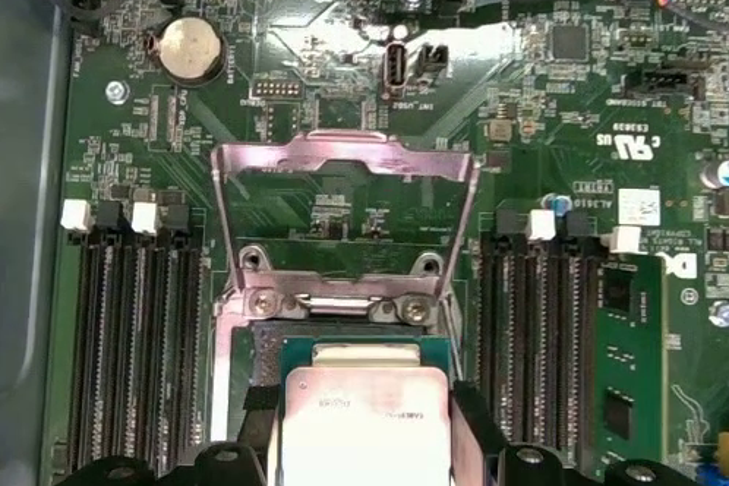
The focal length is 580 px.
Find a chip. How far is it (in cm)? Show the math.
Position in the image: (570, 40)
Endpoints: (551, 43), (587, 43)
Span in pixels = 587 - 551 = 36 px
Actual span ≈ 1.2 cm
Depth = focal length * actual span / span in pixels = 580 * 1.2 / 36 = 19.3 cm
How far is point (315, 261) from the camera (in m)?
0.183
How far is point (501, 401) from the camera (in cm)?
17.6
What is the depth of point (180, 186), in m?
0.185
